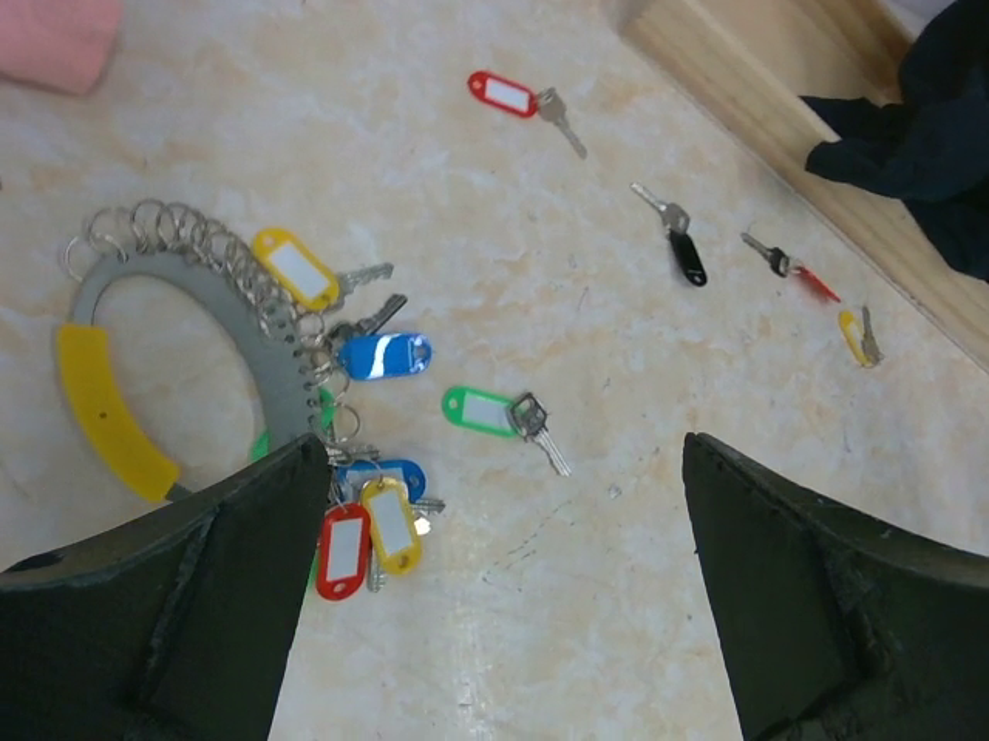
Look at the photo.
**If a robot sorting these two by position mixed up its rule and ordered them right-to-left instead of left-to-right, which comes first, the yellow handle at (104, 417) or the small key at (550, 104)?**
the small key

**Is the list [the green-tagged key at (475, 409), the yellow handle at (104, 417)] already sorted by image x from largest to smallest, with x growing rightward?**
yes

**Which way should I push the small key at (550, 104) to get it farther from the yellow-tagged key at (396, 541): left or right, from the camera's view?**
right

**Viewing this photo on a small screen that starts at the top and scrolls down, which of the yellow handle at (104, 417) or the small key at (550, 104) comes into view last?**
the yellow handle

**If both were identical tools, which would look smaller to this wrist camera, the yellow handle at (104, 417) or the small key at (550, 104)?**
the small key

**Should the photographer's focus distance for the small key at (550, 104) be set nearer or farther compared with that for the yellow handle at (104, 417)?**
farther

